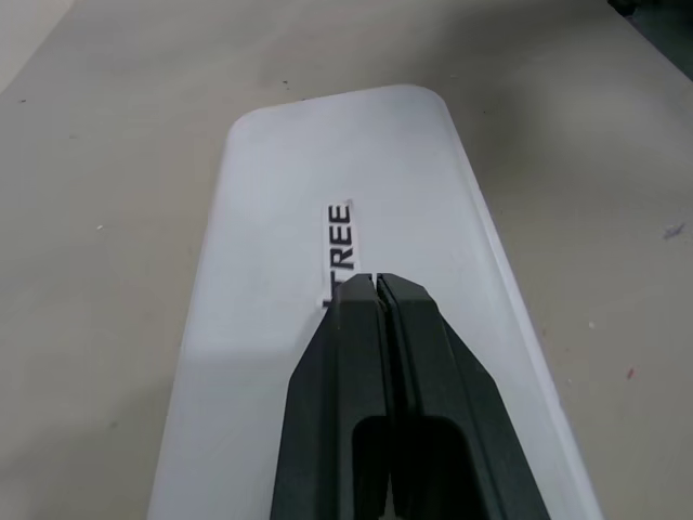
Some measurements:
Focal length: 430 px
In this picture, how far from the camera is the dark lettering at (x=339, y=238)? Answer: 11.9 cm.
distance from camera to the spot at (x=502, y=363)? Answer: 9.2 cm.
Depth estimate for the spot at (x=497, y=284), please. Answer: 10.6 cm.
Depth of the spot at (x=329, y=275) from the viewer? Answer: 11.1 cm.
